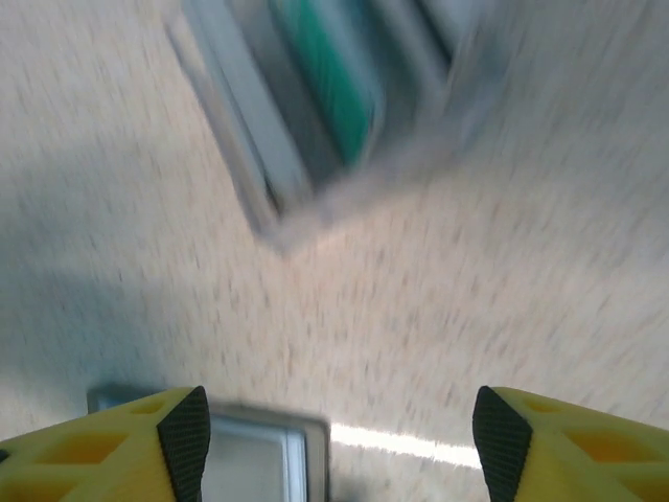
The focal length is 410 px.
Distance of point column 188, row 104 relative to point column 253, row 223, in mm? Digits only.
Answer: 77
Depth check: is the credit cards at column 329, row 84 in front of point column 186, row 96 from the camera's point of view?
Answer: yes
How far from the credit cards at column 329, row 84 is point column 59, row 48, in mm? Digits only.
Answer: 222
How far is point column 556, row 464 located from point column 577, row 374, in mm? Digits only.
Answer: 119
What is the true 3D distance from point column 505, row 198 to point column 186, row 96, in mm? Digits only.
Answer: 173
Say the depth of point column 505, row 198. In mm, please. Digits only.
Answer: 167
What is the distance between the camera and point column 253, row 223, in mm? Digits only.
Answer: 211
